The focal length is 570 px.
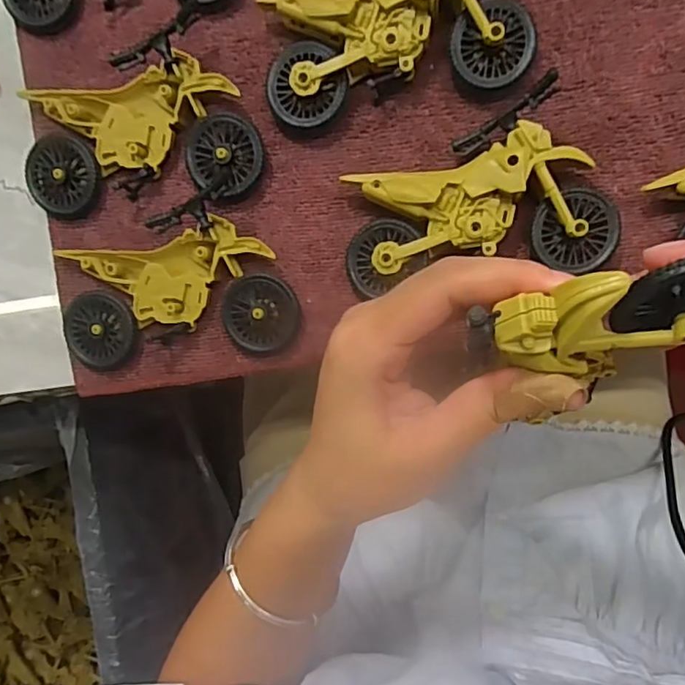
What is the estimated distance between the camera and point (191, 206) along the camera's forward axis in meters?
0.276

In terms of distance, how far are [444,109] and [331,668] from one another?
0.917 feet

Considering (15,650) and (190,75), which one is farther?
(15,650)

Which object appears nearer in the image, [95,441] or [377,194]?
[377,194]

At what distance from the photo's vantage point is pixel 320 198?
28.3cm

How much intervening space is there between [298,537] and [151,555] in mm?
311

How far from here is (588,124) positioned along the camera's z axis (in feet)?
0.872

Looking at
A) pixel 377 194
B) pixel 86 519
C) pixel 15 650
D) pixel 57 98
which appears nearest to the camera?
pixel 377 194

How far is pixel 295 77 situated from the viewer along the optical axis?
0.268 m

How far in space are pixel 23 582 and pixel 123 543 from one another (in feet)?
1.293

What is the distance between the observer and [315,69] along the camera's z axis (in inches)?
10.57

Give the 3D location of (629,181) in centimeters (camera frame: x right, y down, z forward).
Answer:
(12.9, -7.0, 26.2)

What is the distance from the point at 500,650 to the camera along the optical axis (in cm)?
28.1

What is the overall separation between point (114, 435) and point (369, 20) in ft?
1.114

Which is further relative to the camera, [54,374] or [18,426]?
[18,426]

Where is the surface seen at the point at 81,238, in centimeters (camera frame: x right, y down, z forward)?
(-13.1, -5.0, 29.8)

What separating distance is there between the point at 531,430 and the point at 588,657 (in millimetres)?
165

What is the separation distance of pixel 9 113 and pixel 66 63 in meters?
0.043

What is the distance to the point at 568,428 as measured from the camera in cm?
40.4

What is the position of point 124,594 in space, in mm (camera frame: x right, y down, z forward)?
(-168, 196, 416)

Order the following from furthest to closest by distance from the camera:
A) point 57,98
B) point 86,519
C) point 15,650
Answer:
point 15,650
point 86,519
point 57,98

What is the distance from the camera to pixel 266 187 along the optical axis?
286 mm

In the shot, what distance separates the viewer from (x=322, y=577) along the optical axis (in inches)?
10.27
